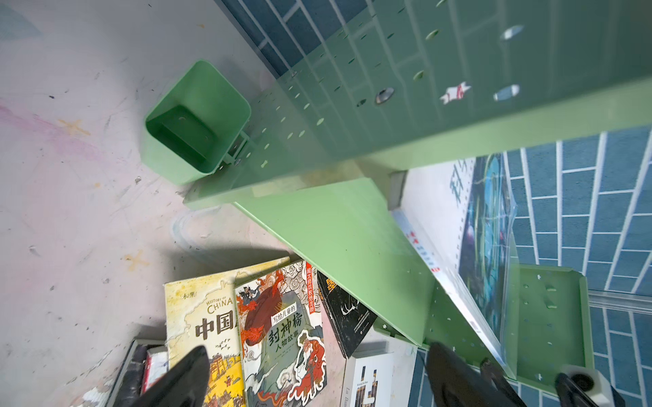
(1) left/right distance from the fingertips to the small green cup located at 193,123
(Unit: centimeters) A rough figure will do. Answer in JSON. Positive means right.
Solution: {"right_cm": -15}
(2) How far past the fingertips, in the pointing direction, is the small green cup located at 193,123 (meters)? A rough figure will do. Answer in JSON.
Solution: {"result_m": 0.25}
